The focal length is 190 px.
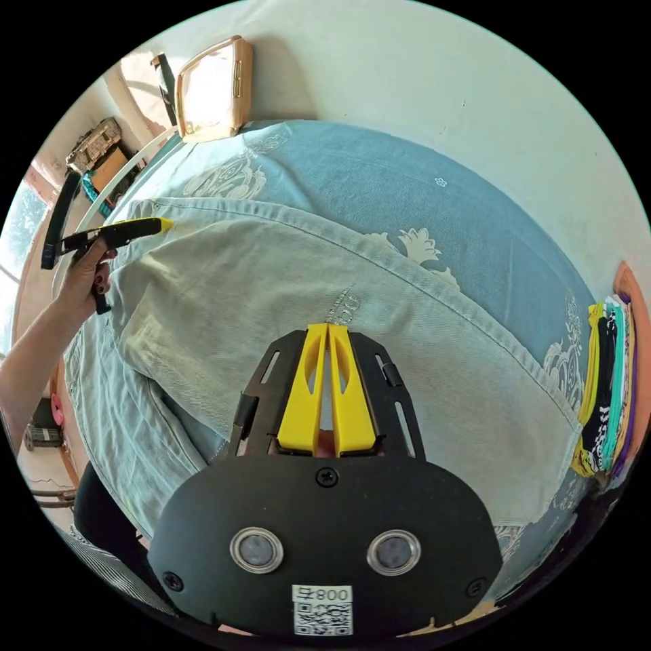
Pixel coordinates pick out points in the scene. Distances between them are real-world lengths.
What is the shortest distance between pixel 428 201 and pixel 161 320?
0.52m

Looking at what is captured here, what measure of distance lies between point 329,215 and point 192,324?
271 mm

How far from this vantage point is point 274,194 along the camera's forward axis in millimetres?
295

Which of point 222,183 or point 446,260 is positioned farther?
point 222,183

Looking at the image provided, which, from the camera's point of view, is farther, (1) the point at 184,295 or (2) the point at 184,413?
(1) the point at 184,295

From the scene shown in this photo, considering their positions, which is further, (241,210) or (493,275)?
(241,210)

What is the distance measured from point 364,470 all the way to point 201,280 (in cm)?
32.9

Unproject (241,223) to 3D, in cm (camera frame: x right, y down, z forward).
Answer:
(-14.6, -18.8, 28.6)

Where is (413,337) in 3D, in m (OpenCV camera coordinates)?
(0.112, 0.008, 0.227)

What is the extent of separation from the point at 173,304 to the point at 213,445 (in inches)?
9.11

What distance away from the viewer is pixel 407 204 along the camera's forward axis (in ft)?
0.89

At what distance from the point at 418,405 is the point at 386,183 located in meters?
0.38

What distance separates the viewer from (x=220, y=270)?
0.27m

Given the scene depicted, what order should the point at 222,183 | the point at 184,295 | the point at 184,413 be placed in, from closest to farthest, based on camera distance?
1. the point at 184,413
2. the point at 184,295
3. the point at 222,183

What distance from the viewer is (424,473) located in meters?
0.04

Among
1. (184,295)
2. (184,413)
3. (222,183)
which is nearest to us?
(184,413)

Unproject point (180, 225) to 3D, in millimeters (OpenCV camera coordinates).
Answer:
(-314, -229, 307)

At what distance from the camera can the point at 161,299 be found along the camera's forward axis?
0.27m

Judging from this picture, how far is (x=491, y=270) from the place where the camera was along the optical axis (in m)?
0.24

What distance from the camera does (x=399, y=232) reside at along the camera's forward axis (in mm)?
260

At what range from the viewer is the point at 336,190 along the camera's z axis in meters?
0.29

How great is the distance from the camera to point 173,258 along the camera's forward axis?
28.6cm

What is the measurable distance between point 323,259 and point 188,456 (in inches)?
13.47
